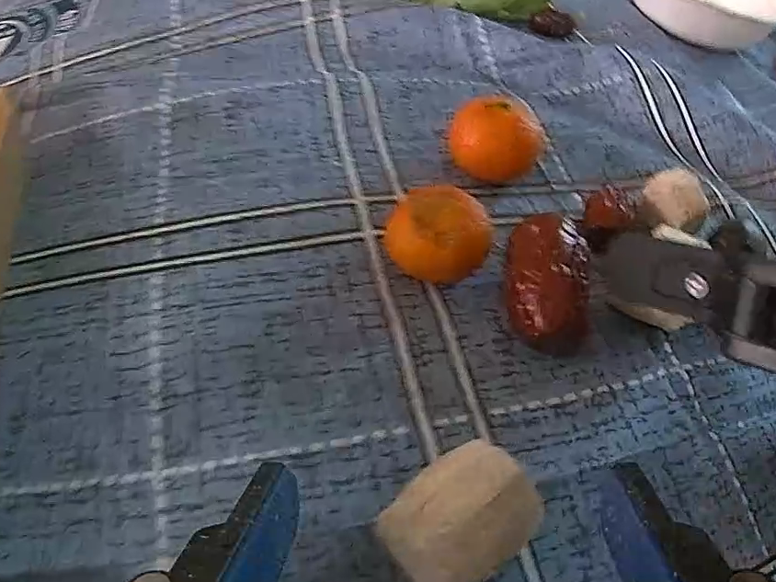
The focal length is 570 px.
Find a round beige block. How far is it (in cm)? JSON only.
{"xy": [458, 518], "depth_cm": 11.1}
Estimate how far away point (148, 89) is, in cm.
21.4
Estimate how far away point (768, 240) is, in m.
0.222
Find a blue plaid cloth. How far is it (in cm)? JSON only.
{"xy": [177, 273], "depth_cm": 16.6}
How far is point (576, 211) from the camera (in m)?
0.210
